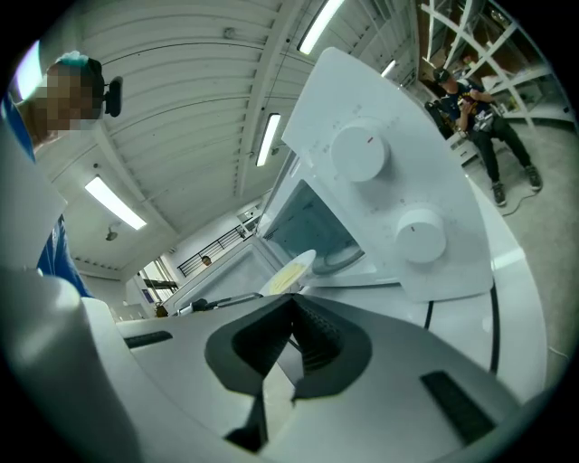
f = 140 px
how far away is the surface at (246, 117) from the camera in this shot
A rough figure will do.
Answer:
1.8 metres
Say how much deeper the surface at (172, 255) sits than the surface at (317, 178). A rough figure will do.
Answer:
3.5 metres
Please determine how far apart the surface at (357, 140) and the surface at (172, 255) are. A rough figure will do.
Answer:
5.4 metres
